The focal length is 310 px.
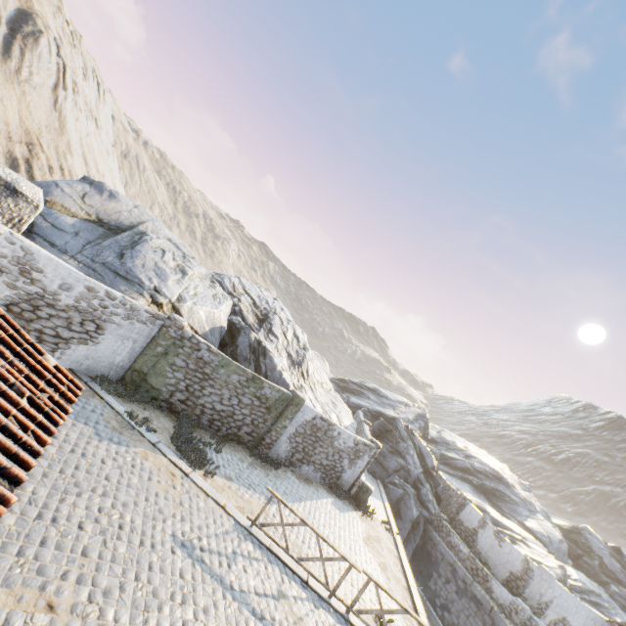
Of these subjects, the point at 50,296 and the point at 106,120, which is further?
the point at 106,120

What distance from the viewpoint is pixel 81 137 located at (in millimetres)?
31969

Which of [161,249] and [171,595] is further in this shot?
[161,249]

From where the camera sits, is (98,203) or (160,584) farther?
(98,203)

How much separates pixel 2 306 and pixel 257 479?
32.7 ft

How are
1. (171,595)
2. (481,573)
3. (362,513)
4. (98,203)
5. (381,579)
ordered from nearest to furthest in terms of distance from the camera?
(171,595) → (381,579) → (98,203) → (362,513) → (481,573)

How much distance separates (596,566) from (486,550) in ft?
68.0

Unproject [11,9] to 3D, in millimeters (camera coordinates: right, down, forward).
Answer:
(-24659, -24819, 25578)

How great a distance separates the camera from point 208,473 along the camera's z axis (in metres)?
10.2

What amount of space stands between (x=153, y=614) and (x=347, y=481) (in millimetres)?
12566

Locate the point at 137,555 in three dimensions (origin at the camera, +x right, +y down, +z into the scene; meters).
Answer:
(-3.55, 4.90, 6.33)

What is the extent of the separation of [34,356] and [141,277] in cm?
930

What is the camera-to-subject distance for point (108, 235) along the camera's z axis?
1354 centimetres

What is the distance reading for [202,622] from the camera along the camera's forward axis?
6004 millimetres

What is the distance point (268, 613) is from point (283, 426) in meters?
7.31

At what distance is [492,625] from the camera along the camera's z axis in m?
16.3

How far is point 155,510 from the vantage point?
25.0 feet

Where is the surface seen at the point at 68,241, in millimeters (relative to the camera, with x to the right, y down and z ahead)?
(-8966, -2641, 11500)

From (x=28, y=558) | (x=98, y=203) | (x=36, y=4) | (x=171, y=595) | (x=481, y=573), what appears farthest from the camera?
(x=36, y=4)

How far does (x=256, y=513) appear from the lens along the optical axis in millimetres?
10195

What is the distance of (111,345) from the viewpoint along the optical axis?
10914 millimetres

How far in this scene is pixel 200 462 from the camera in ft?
34.0

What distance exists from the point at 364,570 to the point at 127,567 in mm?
6226
